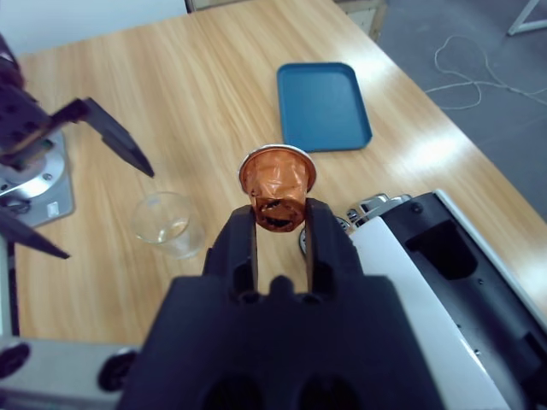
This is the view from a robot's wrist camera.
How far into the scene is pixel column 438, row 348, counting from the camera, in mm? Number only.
150

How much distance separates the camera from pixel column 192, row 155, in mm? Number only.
464

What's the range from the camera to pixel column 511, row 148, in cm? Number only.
146.9

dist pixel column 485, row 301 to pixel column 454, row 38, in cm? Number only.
258.4

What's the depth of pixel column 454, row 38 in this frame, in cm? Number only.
192.0

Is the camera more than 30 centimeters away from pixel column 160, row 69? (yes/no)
Yes

